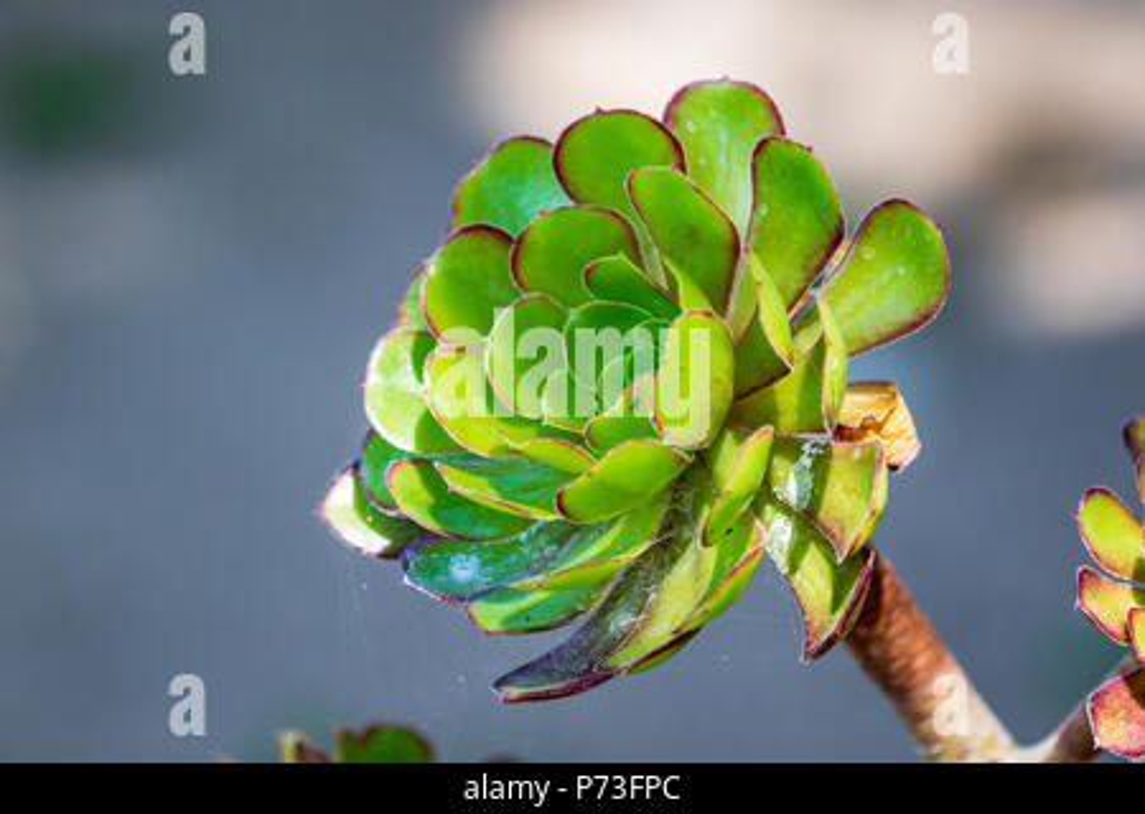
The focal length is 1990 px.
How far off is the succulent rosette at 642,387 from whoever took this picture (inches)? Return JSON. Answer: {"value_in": 14.2}
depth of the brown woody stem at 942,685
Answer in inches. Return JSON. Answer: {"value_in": 14.6}
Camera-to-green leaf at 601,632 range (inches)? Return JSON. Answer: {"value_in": 14.3}
